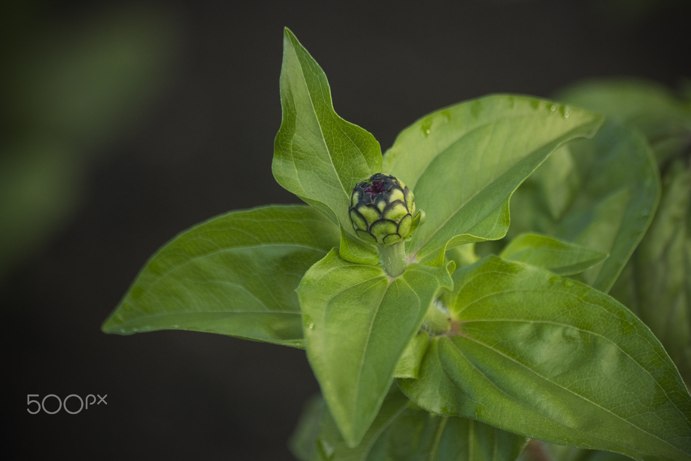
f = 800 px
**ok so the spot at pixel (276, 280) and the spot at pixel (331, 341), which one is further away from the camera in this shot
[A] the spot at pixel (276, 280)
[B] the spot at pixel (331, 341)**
[A]

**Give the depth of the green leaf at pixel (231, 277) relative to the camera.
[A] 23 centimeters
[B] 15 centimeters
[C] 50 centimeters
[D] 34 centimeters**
[B]

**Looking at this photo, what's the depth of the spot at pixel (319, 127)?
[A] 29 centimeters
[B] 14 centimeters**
[B]

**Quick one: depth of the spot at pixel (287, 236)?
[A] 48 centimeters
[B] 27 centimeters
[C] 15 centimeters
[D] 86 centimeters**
[C]

